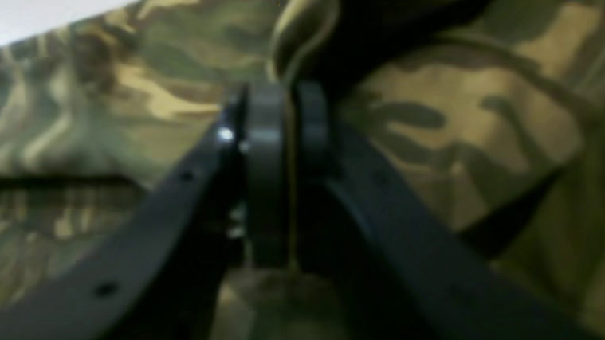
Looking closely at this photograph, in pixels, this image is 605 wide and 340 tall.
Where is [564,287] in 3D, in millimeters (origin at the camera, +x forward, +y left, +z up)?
(127, -73, -32)

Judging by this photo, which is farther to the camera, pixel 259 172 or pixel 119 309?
pixel 259 172

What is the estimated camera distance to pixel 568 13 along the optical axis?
0.140m

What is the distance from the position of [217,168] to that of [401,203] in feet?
0.118

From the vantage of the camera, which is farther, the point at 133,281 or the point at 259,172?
the point at 259,172

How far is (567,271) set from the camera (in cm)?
12.8

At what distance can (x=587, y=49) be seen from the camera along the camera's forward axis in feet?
0.438

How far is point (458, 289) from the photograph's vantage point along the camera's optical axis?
0.061 metres

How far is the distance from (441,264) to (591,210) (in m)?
0.088

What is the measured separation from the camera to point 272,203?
9.2cm

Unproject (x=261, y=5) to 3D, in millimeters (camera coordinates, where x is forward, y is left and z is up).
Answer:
(193, 19, 75)

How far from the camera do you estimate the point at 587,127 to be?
0.128m

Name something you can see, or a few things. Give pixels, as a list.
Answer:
- T-shirt [470,115]

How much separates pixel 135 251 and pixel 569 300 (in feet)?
0.388

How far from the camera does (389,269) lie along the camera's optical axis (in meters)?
0.065

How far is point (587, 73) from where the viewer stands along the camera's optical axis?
131 mm

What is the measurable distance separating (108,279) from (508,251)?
112 millimetres
